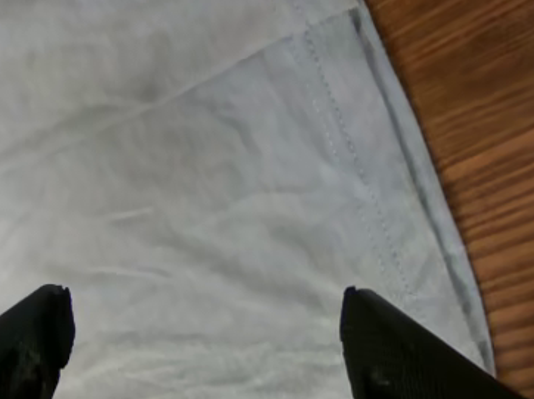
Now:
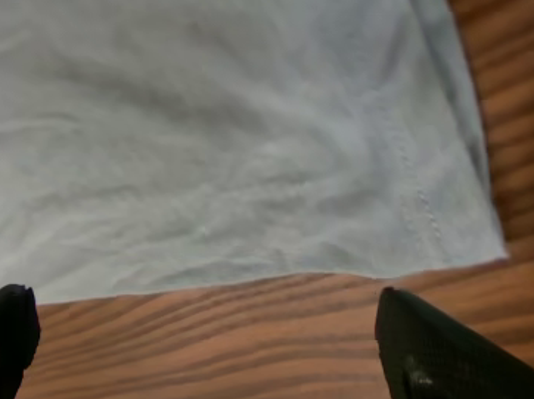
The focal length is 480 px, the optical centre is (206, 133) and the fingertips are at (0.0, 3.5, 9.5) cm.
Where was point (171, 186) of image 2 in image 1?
[237, 340]
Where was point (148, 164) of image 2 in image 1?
[221, 319]
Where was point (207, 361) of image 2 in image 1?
out of view
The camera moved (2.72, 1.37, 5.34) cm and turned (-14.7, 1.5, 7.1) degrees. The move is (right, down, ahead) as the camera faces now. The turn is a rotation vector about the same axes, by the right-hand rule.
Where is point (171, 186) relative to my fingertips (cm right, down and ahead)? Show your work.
Same point in image 1: (237, 340)
Lens distortion: small
Without the rotation = (237, 340) rotated by (14.7, -1.5, -7.1) degrees = (239, 202)
Parallax in x = 239 - 171 = 68 px
Pixels from centre = 239 - 206 = 33 px
Depth = (focal length * move right - pixels from centre * move ahead) / parallax = (480 * 2.72 - 33 * 5.34) / 68 = (1305.6 - 176.22) / 68 = 1129.38 / 68 = 16.6 cm
Right of the camera = (x - centre x) * depth / focal length = (171 - 206) * 16.6 / 480 = -1.2 cm
Down from the camera = (y - centre y) * depth / focal length = (186 - 133) * 16.6 / 480 = 1.8 cm
From the fingertips = (right, down, depth) - fingertips = (-1.2, 1.8, 16.6) - (0.0, 3.5, 9.5) = (-1.2, -1.7, 7.1) cm
Between the fingers? no
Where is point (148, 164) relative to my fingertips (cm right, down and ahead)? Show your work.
Same point in image 1: (221, 319)
Lens distortion: small
Without the rotation = (221, 319) rotated by (14.7, -1.5, -7.1) degrees = (222, 185)
Parallax in x = 222 - 148 = 74 px
Pixels from centre = 222 - 206 = 16 px
Depth = (focal length * move right - pixels from centre * move ahead) / parallax = (480 * 2.72 - 16 * 5.34) / 74 = (1305.6 - 85.44) / 74 = 1220.16 / 74 = 16.5 cm
Right of the camera = (x - centre x) * depth / focal length = (148 - 206) * 16.5 / 480 = -2.0 cm
Down from the camera = (y - centre y) * depth / focal length = (164 - 133) * 16.5 / 480 = 1.1 cm
From the fingertips = (right, down, depth) - fingertips = (-2.0, 1.1, 16.5) - (0.0, 3.5, 9.5) = (-2.0, -2.4, 7.0) cm
Between the fingers? no
